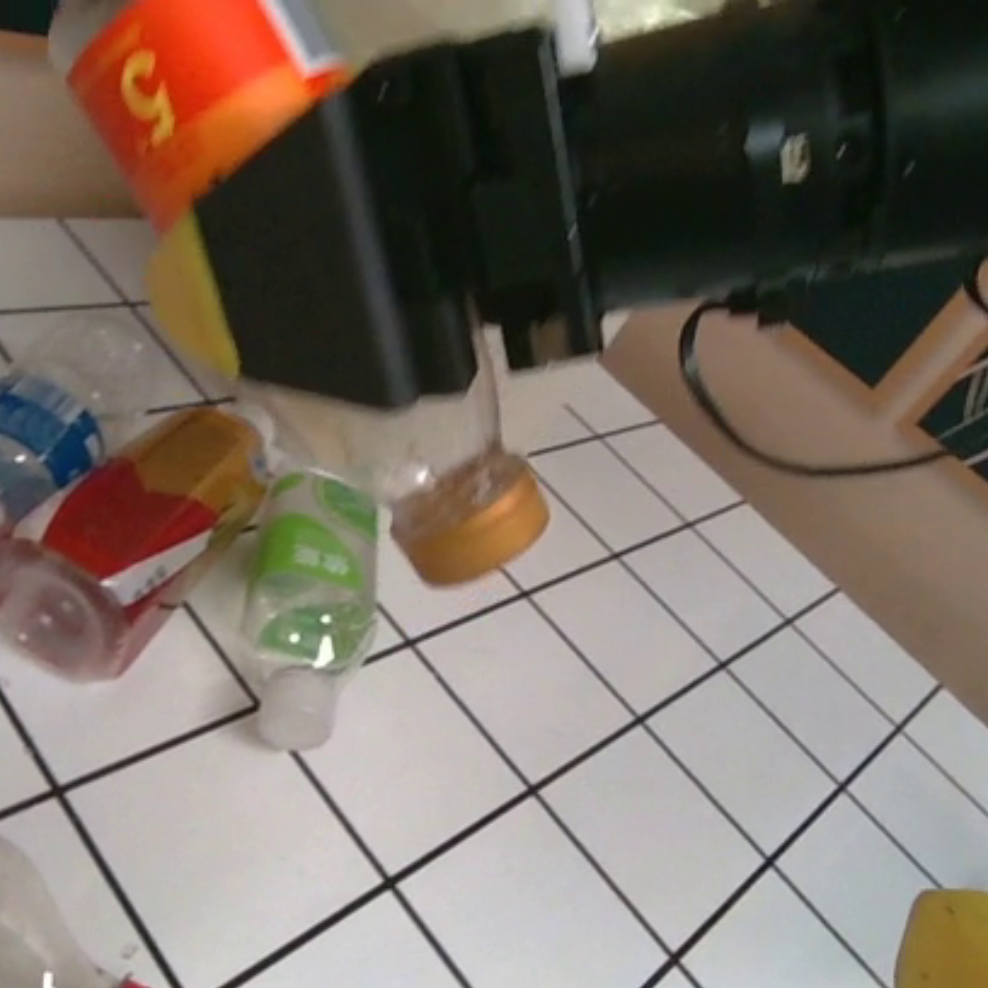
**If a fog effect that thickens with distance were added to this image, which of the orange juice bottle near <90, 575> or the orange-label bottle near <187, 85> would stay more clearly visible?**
The orange-label bottle.

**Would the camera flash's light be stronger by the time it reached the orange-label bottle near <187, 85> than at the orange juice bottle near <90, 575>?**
Yes.

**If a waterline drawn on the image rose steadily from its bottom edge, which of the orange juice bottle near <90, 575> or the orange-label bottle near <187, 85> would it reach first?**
The orange juice bottle.

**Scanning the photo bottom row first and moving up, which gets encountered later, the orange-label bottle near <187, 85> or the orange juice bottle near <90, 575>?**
The orange-label bottle.

